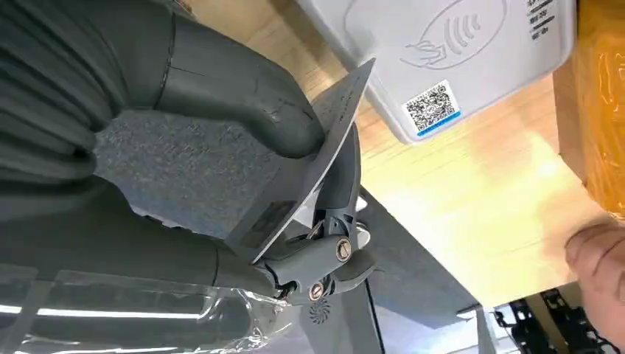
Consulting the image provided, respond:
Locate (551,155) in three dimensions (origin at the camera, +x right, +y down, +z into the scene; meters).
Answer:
(0.183, -0.018, 0.243)

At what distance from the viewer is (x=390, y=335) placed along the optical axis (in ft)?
11.68

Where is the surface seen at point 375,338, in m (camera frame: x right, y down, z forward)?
(0.218, 0.559, 1.110)

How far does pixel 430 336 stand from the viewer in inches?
152.87

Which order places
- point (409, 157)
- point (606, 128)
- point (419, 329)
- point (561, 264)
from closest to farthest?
point (606, 128) < point (409, 157) < point (561, 264) < point (419, 329)

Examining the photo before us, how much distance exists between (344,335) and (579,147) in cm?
98.4

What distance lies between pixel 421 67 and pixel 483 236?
0.25 metres

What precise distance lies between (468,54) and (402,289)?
8.618 feet

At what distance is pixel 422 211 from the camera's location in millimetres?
274

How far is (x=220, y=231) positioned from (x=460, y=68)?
153.6 cm

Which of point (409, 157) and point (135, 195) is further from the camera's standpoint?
point (135, 195)

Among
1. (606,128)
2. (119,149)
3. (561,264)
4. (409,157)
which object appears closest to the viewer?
(606,128)

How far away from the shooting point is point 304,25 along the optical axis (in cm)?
15.3

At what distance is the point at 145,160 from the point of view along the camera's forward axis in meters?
1.14

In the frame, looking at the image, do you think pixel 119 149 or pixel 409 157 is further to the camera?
pixel 119 149

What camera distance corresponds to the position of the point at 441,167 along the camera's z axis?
9.22 inches

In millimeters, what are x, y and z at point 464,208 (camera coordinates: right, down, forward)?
(133, 26, 279)

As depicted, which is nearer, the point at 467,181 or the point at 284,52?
the point at 284,52

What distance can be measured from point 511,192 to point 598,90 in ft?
0.47

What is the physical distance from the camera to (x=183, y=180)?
1.25 meters

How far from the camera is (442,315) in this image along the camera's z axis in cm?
323.0

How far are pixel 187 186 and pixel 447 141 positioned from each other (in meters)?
1.22

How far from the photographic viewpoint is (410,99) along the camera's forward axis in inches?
5.82
